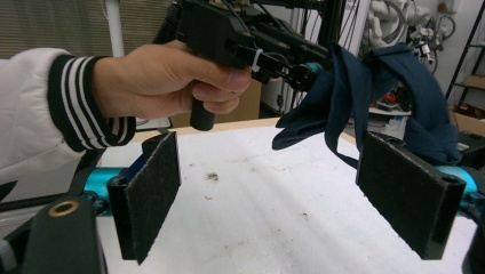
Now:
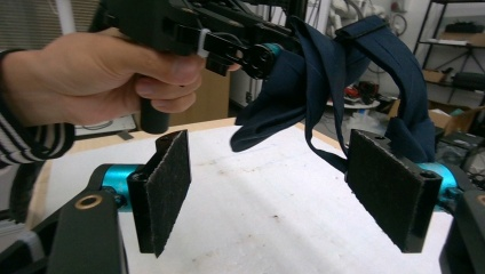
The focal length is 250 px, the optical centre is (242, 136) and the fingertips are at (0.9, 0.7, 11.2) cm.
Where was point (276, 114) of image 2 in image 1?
[313, 121]
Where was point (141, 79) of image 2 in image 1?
[197, 84]
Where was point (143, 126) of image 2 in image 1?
[192, 123]
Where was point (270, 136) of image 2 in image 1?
[305, 138]
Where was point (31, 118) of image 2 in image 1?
[109, 111]
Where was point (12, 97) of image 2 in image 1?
[98, 94]
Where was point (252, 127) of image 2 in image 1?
[293, 130]
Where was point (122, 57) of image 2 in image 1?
[188, 67]
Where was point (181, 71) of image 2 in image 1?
[235, 80]
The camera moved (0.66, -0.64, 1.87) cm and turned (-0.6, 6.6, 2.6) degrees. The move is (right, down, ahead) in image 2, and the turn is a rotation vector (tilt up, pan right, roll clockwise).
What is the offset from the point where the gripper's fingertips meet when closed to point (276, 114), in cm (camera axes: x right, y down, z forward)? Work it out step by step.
In image 1: (313, 121)
Lens distortion: small
With the camera's turn undone = (313, 121) rotated by (0.6, -6.6, -2.6) degrees = (282, 116)
Shift in x = 282 - 276 = 6 px, too small to triangulate
Estimated depth ≈ 11.5 cm
Right of the camera = (x - centre x) × depth / focal length = (276 - 242) × 11.5 / 250 = 1.6 cm
Down from the camera = (y - centre y) × depth / focal length = (114 - 136) × 11.5 / 250 = -1.0 cm
Offset = (right, down, depth) - fingertips = (1.6, -1.0, 11.5) - (0.9, 0.7, 11.2) = (0.7, -1.7, 0.3) cm
Is that point where the fingertips would close? maybe
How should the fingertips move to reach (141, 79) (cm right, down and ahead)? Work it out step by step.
In image 1: (197, 84)
Lens distortion: small, but the point shifts too little to triangulate reliably
Estimated depth ≈ 17.5 cm
Right of the camera = (x - centre x) × depth / focal length = (141 - 242) × 17.5 / 250 = -7.1 cm
Down from the camera = (y - centre y) × depth / focal length = (79 - 136) × 17.5 / 250 = -4.0 cm
Offset = (right, down, depth) - fingertips = (-7.1, -4.0, 17.5) - (0.9, 0.7, 11.2) = (-8.0, -4.7, 6.3) cm
Is that point where the fingertips would close? no
